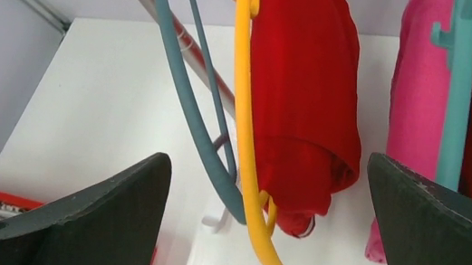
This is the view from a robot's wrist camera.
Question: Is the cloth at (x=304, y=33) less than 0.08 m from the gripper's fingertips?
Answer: no

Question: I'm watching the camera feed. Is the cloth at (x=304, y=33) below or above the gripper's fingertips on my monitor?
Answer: above

